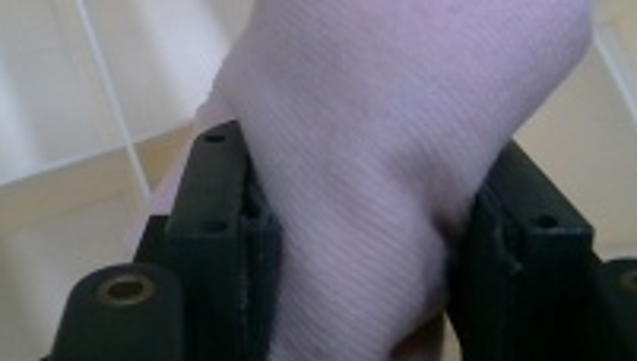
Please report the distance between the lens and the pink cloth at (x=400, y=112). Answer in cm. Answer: 7.5 cm
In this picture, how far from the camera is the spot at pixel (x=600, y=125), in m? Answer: 0.178 m
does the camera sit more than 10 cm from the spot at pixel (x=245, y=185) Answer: no
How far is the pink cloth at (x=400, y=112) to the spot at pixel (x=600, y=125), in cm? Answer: 12.1 cm
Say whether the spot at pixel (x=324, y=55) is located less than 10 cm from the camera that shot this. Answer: yes
